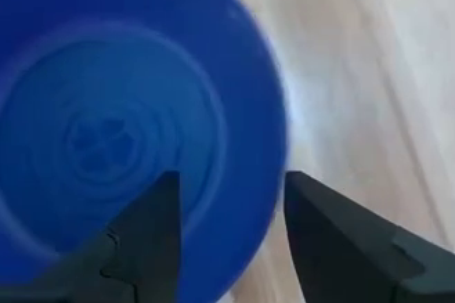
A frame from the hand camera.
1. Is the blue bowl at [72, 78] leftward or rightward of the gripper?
Left
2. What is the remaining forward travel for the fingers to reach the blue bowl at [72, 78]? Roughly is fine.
About 2 inches
